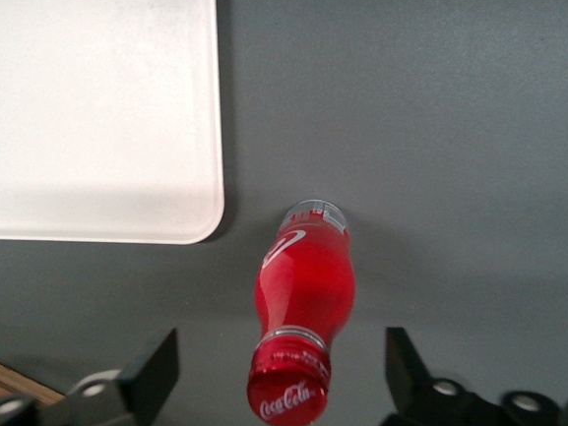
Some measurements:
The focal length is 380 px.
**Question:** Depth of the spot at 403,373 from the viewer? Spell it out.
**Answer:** Eleven centimetres

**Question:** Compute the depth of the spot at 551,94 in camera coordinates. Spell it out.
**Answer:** Twenty-six centimetres

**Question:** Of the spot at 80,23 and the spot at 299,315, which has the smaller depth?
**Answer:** The spot at 299,315

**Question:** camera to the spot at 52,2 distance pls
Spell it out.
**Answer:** Twenty-eight centimetres

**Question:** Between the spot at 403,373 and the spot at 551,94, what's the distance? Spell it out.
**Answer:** Twenty-five centimetres

